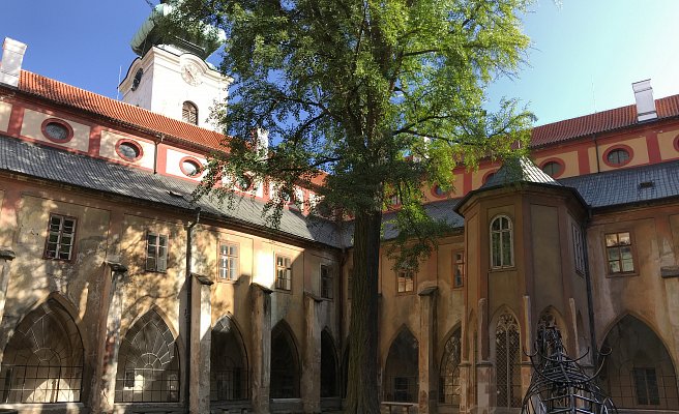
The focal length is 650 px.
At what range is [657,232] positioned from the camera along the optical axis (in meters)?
19.5

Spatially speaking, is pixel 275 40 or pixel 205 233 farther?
pixel 205 233

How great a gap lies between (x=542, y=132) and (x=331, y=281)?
10.4m

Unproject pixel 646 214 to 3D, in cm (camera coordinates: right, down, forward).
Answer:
(929, 23, 1980)

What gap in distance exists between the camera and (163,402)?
19.3 metres

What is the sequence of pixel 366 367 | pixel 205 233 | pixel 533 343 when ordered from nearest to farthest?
pixel 366 367
pixel 533 343
pixel 205 233

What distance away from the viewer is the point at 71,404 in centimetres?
1689

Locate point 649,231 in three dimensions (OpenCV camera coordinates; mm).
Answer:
(9322, 731, 19672)

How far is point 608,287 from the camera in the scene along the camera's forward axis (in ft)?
65.3

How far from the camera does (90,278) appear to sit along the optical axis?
1811 centimetres

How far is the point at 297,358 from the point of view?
76.7 feet

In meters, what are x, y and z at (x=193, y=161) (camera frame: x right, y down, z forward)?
(-5.46, -1.68, 24.38)

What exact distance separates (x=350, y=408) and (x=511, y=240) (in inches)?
296

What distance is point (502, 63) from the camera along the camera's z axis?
646 inches

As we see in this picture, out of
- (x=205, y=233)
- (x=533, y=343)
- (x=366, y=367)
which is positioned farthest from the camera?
(x=205, y=233)

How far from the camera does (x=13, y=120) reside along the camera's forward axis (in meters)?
19.8

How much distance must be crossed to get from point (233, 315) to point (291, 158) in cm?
870

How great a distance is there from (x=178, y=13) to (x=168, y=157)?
820 centimetres

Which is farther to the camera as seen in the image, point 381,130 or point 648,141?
point 648,141

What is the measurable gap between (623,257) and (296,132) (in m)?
11.0

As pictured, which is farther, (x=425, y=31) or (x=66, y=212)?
(x=66, y=212)

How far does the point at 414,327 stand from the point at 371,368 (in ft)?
30.5

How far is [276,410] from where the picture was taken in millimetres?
21766
